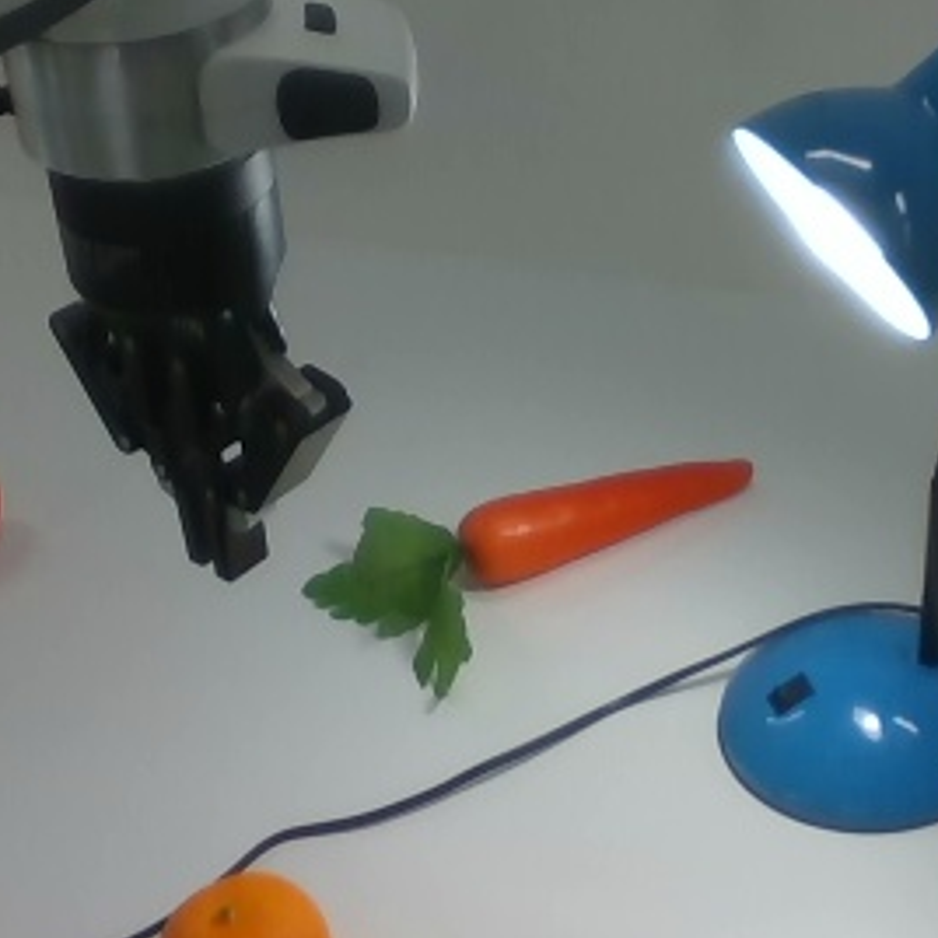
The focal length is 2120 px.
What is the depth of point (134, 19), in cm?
63.3
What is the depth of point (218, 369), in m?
0.719
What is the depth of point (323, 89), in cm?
66.1
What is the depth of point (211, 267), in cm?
69.0
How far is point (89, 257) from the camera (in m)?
0.691
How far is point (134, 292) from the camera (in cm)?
69.0
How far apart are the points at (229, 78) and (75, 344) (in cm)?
16.3
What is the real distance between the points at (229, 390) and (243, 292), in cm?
3.9
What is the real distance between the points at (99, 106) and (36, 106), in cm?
2.4
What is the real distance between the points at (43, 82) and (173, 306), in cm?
8.7
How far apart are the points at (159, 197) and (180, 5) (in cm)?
6.8
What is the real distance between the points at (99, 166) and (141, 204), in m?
0.020
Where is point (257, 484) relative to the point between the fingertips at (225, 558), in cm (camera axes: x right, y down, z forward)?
1.8, -3.1, -6.1
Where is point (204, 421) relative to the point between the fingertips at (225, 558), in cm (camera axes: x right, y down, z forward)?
0.0, -5.3, -6.3
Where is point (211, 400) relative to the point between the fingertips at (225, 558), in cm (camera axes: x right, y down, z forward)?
0.3, -6.0, -6.5
